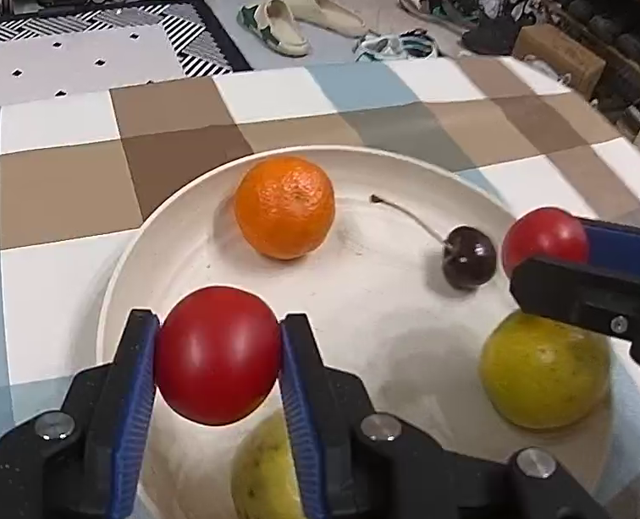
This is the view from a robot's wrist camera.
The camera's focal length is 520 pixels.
which of the surface at (289, 101) and the surface at (283, 24) does the camera see from farther away
surface at (283, 24)
How far off is the surface at (246, 356) from whoever took this picture, in cm?
11.0
Looking at this photo, what's the depth of the surface at (287, 50), in cm?
119.0
At what distance from the camera does the surface at (367, 292) appear, in cm?
22.0
how far away is the surface at (36, 434) from the camera in this shot
Measure in cm.
7.3
Is the surface at (448, 168) nearer than 50 cm to the camera or not? Write 1 for yes and 0 for no.
1
Report the point-to-point distance between the surface at (36, 434) and the surface at (287, 50). Measure in cm.
123.8
how far is the surface at (289, 101) from the surface at (246, 356) in real life
Measure in cm.
22.5
